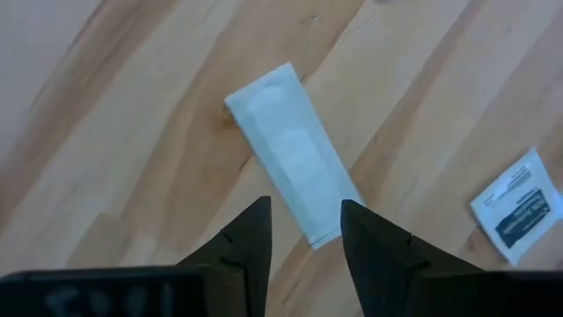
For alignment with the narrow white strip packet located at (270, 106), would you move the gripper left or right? left
